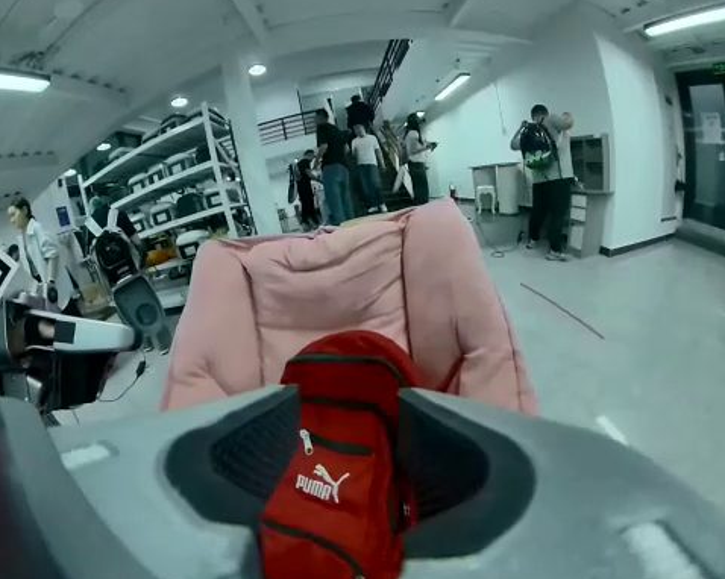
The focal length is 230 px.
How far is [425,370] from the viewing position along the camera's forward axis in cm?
43.1

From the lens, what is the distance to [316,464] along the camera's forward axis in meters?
0.318

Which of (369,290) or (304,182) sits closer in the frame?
(369,290)

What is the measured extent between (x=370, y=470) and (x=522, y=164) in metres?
3.704

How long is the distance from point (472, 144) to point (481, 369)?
15.501 ft

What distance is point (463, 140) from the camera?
3834 mm

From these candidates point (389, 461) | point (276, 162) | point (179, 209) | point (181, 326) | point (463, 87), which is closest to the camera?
point (389, 461)

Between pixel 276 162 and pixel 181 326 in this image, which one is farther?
pixel 276 162

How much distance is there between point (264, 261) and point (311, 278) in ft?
0.397

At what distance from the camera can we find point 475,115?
128.61 inches

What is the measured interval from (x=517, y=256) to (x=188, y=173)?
3.483 m

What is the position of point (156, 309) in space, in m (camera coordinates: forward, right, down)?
(1.477, -1.679, 0.191)

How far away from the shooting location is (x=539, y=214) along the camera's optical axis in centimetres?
222.5

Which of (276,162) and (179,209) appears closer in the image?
(179,209)

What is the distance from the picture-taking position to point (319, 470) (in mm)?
309

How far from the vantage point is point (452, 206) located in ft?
1.517

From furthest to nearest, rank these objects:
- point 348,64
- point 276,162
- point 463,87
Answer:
point 276,162
point 348,64
point 463,87

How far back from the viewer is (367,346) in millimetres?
326

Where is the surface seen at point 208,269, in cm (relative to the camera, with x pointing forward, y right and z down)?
(47.5, -36.4, -4.6)

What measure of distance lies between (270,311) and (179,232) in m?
2.498

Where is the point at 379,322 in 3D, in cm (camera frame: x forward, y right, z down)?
(49.4, 3.8, 7.0)

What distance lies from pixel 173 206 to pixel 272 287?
8.293ft

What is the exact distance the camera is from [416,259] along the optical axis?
46.6 cm
